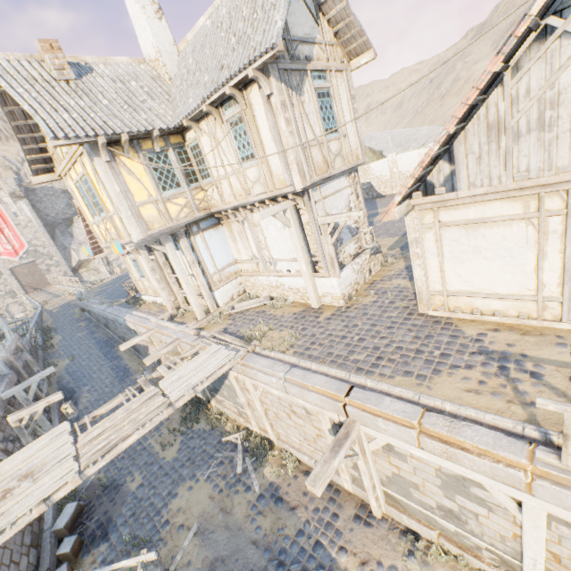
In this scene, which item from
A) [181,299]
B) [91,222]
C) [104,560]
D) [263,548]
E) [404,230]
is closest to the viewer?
[263,548]

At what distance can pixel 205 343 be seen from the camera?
9.77 m

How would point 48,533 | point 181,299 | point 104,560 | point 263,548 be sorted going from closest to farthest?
point 263,548 < point 104,560 < point 48,533 < point 181,299

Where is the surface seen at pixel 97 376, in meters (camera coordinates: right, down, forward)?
(-10.98, 5.29, 16.69)

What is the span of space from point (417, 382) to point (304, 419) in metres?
3.12

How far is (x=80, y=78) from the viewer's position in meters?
9.20

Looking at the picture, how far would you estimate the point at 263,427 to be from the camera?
9.62 metres

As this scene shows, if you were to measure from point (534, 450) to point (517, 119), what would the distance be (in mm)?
5170

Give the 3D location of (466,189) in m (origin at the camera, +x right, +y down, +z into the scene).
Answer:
(3.64, -1.93, 5.75)

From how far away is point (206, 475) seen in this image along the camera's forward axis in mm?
9062

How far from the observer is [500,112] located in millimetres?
4938

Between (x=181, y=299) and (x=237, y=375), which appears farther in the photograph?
(x=181, y=299)

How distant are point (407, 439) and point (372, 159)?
3027 centimetres

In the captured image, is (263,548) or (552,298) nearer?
(552,298)

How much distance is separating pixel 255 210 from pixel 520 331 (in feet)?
26.9

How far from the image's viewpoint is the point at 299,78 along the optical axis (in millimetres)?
7750

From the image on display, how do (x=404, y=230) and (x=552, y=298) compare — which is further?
(x=404, y=230)

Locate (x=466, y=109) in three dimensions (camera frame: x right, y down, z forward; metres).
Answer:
(2.88, -2.81, 4.55)

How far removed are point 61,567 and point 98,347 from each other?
14046mm

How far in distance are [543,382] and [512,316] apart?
189 centimetres

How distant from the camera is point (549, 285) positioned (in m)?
5.71

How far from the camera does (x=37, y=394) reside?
559 inches

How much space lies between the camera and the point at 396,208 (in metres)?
6.01
